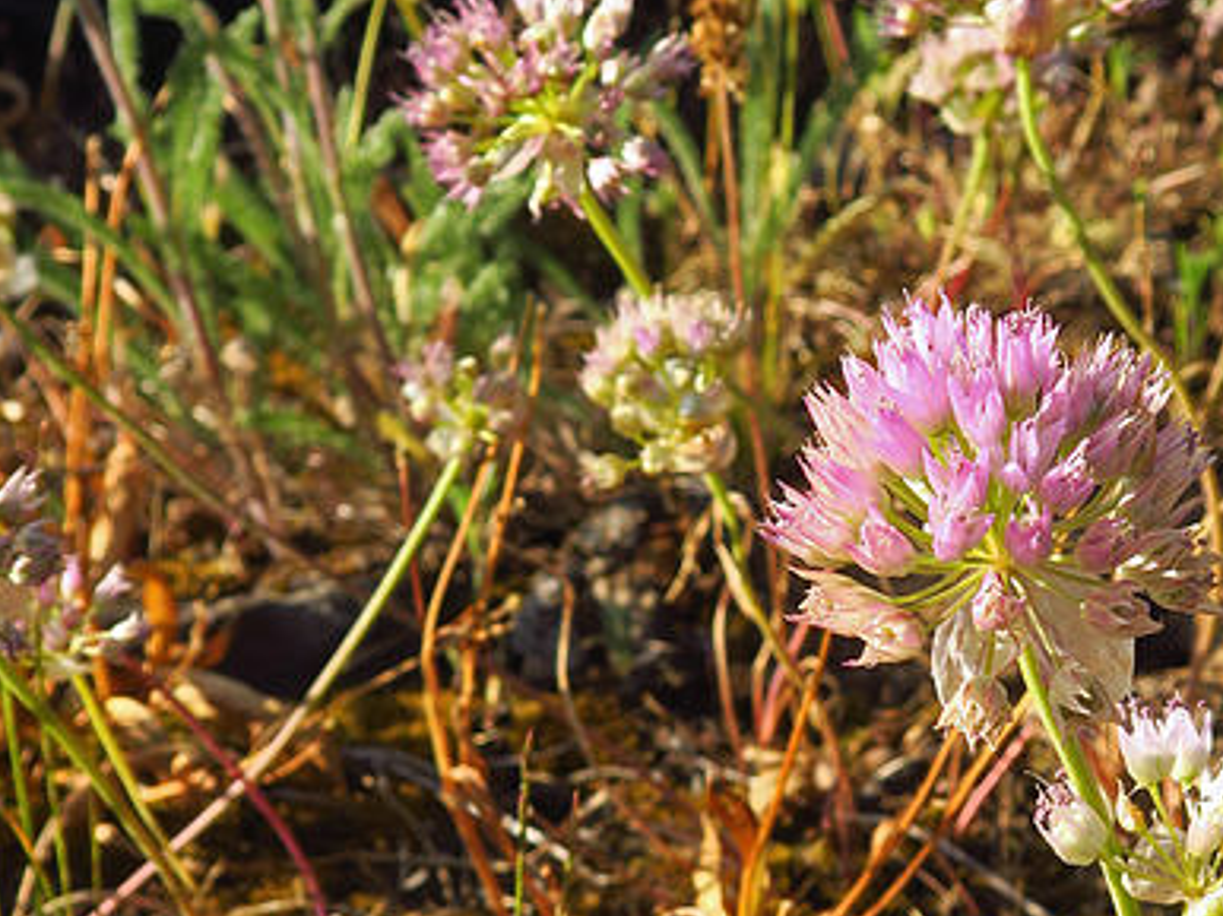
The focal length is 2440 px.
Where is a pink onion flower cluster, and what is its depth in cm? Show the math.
Location: (996, 508)
Endpoints: (815, 438), (1205, 587)
Size in pixels = √((1205 − 815)² + (587 − 438)²) = 417 px
Physical size ≈ 3.4 cm
Depth = focal length × physical size / size in pixels = 2440 × 3.4 / 417 = 19.9 cm
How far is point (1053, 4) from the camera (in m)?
0.299
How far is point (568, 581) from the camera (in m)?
0.418
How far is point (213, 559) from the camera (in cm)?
43.9
